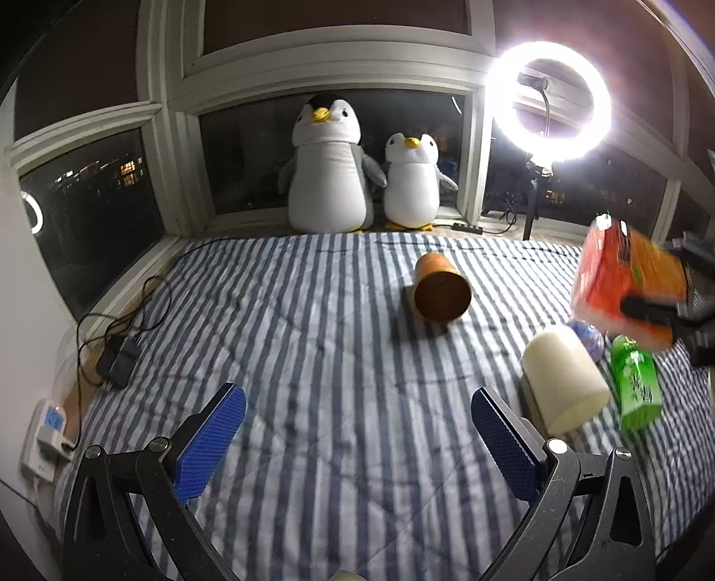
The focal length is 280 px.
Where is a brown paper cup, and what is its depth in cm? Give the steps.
Position in the image: (440, 288)
Opposite edges: (415, 310), (457, 271)
Size in pixels = √((457 - 415)² + (310 - 271)²) = 57 px
Actual size ≈ 7.1 cm
Distance = focal length · actual size / size in pixels = 280 · 7.1 / 57 = 34.9 cm
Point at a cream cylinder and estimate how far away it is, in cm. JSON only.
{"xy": [563, 380], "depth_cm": 19.4}
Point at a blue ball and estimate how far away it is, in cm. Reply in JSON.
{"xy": [589, 337], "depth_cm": 24.0}
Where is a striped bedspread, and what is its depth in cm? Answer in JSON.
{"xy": [313, 313], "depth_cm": 36.3}
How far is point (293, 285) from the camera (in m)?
0.412
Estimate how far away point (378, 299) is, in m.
0.383
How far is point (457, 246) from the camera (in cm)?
49.9
